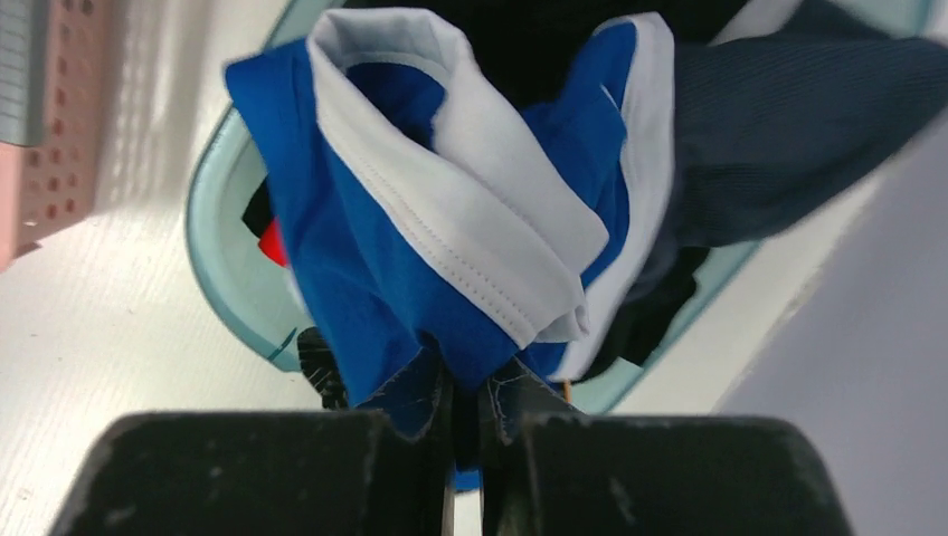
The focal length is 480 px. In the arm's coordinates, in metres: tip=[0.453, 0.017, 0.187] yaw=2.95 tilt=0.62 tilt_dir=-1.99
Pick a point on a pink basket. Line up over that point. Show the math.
Pink basket: at (47, 172)
Going straight down, the gripper lands at: (427, 219)
Error right in the image ≈ -0.180 m
Error up in the image ≈ 0.039 m
Image right, in the arm's axes = (cos(yaw), sin(yaw)) = (cos(2.95), sin(2.95)) = (-0.982, 0.190)
Image up, in the arm's axes = (-sin(yaw), cos(yaw)) = (-0.190, -0.982)
Move = error right × image right + error up × image up = -0.180 × (-0.982, 0.190) + 0.039 × (-0.190, -0.982) = (0.169, -0.072) m
New position = tip + move = (0.453, 0.017) + (0.169, -0.072) = (0.622, -0.055) m
Length of the move = √(0.169² + (-0.072)²) = 0.184 m
Lined up already (within 0.02 m)? 0.184 ≥ 0.02, so no
